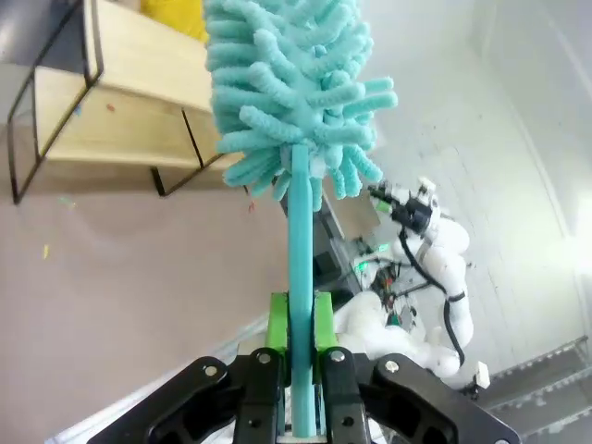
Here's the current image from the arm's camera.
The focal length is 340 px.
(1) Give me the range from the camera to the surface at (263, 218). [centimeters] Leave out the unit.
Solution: 121.1
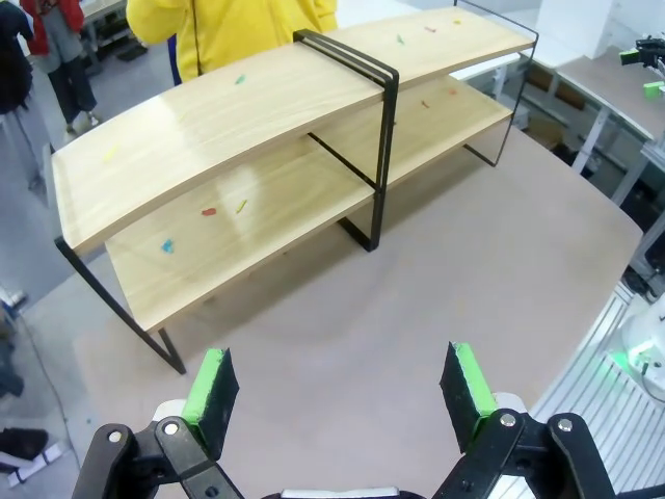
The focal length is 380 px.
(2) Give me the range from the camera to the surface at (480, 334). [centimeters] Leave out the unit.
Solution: 60.8
